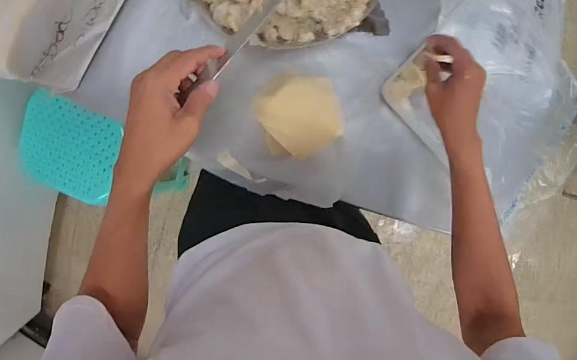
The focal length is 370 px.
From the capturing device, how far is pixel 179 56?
0.988ft

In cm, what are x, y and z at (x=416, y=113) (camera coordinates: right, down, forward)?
(18.6, -9.2, 50.6)

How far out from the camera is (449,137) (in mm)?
396

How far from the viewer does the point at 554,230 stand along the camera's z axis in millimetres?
1584

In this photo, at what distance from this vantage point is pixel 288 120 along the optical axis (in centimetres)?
47.0

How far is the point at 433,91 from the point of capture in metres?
0.41

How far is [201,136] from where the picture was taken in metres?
0.52

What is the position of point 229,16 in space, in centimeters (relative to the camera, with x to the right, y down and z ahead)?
(-7.6, -20.4, 42.7)

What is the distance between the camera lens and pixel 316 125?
0.48 metres

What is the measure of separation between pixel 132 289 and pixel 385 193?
1.344 ft

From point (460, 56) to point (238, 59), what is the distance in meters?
0.30

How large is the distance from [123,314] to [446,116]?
43.1 centimetres

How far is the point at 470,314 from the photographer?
396 millimetres

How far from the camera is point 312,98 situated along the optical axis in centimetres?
47.2

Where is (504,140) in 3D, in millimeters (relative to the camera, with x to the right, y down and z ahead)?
(365, -53, 544)
